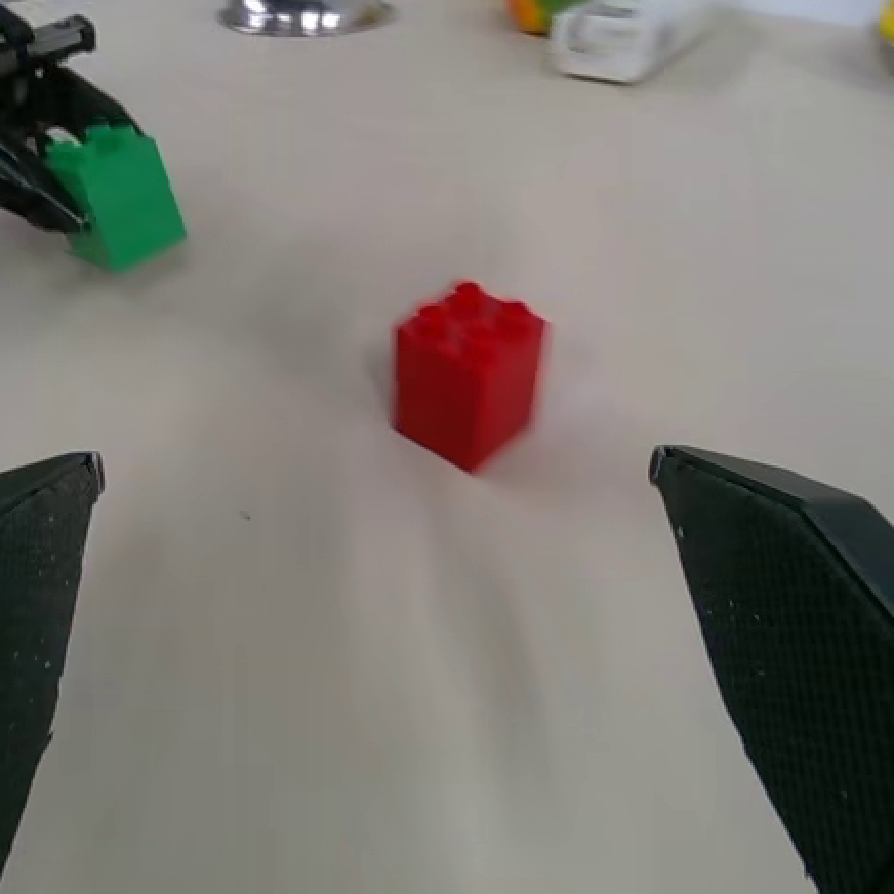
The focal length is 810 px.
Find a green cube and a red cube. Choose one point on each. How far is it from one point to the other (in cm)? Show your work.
Green cube: pixel (115, 177), depth ≈ 30.0 cm
Red cube: pixel (470, 347), depth ≈ 21.8 cm
Difference in the image plane ≈ 13.8 cm
Depth difference = 30.0 − 21.8 = 8.2 cm
Total distance = √(difference in the image plane² + depth difference²) = √(13.8² + 8.2²) = 16.1 cm
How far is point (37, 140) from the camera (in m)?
0.33
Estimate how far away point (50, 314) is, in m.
0.31
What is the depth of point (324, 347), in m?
0.28
